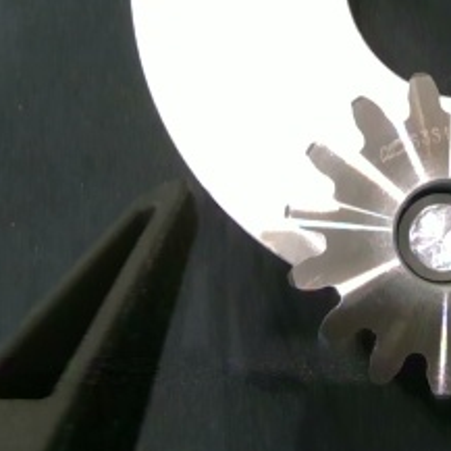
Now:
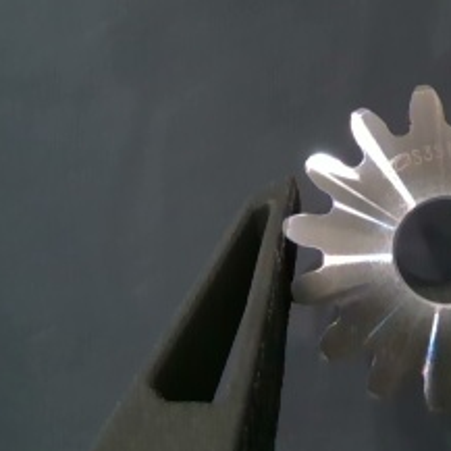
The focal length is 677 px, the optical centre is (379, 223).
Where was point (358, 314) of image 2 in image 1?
moved
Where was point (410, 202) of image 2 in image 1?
moved
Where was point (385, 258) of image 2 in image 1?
moved
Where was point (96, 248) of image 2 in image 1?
out of view
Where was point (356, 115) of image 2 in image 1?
moved
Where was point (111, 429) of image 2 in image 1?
on the gripper
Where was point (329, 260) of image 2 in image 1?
moved
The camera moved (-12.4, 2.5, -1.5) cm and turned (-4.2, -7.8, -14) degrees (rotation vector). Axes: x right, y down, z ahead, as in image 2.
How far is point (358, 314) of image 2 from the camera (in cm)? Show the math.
In image 1: it moved, so can't triangulate
Estimated depth: about 10.0 cm
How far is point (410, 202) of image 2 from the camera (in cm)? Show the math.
In image 1: it moved, so can't triangulate
Estimated depth: about 10.0 cm
